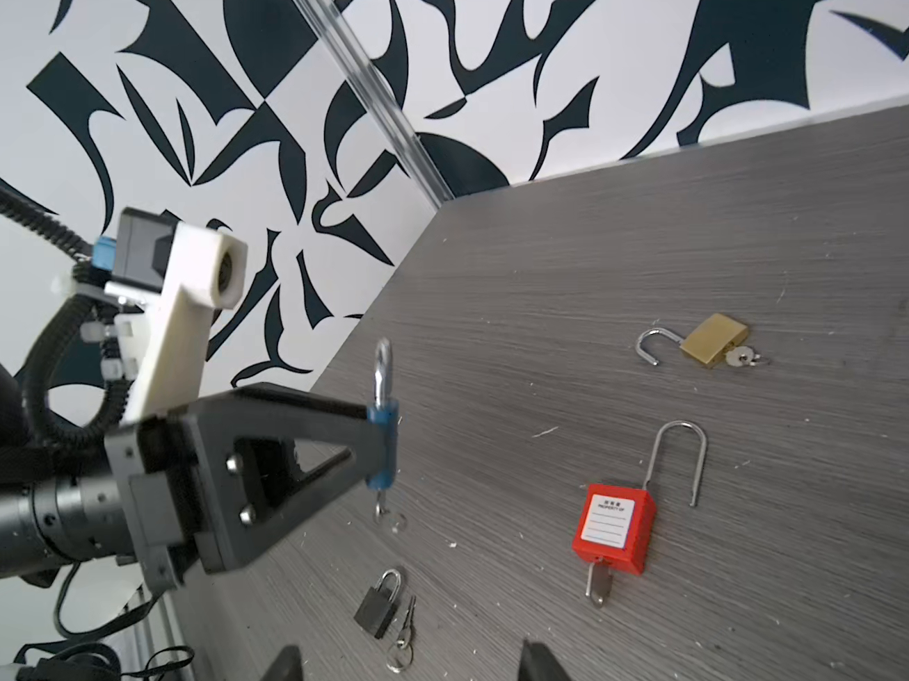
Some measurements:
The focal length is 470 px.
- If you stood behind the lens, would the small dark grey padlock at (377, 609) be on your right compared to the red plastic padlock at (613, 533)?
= no
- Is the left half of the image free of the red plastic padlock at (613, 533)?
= yes
